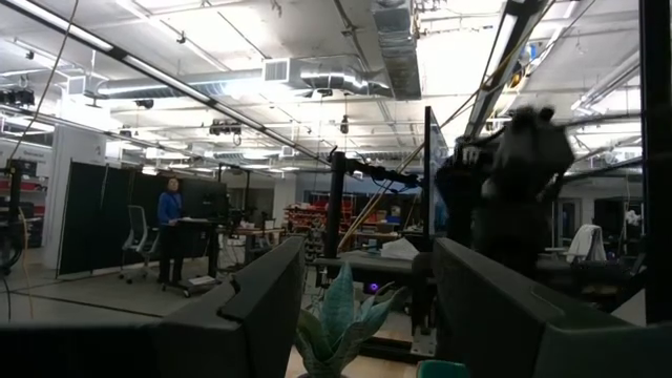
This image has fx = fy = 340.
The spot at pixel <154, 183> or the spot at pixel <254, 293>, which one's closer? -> The spot at pixel <254, 293>.
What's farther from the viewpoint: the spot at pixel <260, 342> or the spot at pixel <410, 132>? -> The spot at pixel <410, 132>.
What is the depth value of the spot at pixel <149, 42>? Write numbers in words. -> Twelve feet.
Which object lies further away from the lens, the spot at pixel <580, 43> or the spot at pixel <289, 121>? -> The spot at pixel <289, 121>.
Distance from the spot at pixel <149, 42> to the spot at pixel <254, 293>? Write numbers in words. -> Fourteen feet.
